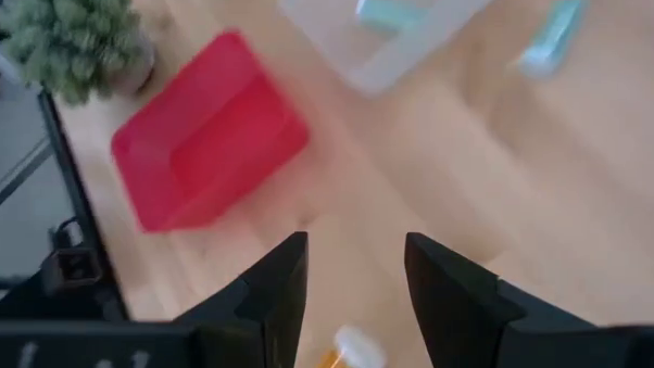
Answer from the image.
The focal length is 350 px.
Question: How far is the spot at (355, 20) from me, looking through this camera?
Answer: 13.9 in

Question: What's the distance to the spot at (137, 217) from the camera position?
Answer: 13.1 in

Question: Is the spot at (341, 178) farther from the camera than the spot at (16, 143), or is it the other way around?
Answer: the spot at (16, 143)

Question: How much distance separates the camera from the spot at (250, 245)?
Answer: 14.0 in

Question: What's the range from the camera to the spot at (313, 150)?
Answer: 13.7 in

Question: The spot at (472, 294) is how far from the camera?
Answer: 2.5 in

